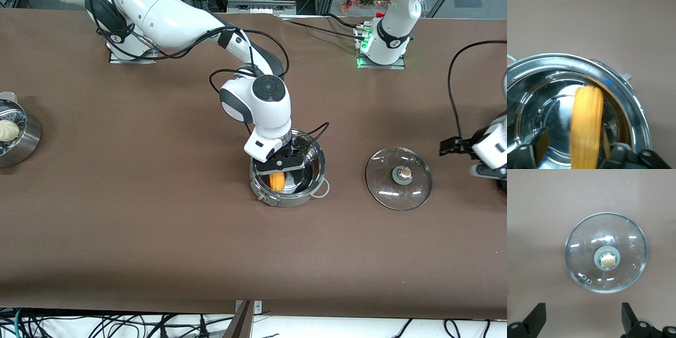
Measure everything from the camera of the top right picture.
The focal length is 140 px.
Straight-line range from the fingertips to the corn at column 586, row 123: 1.7 cm.
